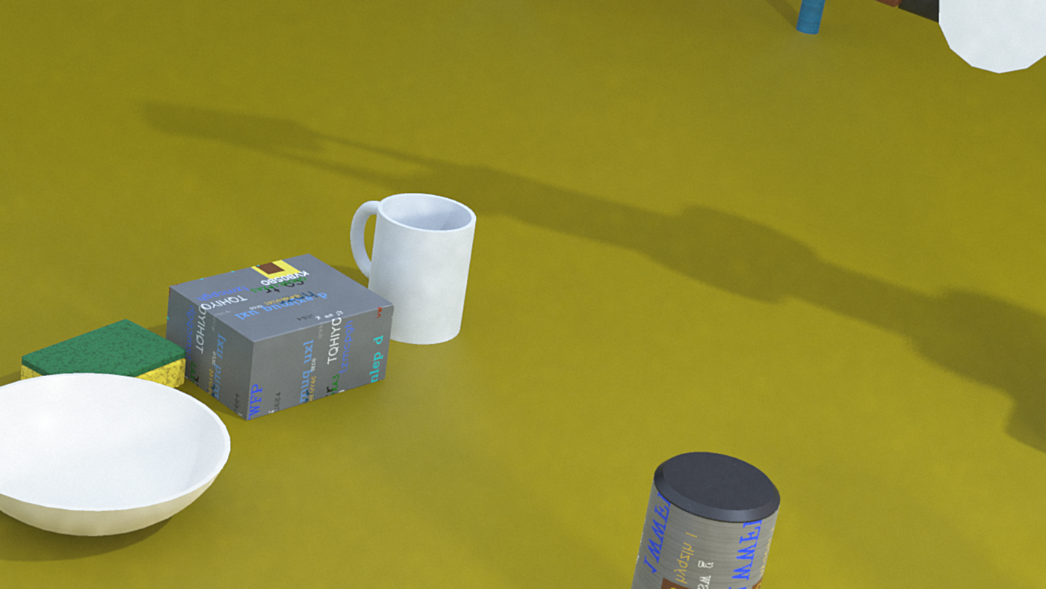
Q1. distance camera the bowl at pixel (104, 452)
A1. 1.10 m

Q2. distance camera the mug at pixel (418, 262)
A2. 1.28 m

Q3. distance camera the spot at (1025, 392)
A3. 1.38 m

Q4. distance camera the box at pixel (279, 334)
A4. 1.16 m

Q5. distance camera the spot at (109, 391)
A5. 1.11 m

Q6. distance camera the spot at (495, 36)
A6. 2.04 m

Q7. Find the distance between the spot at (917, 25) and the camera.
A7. 2.36 m

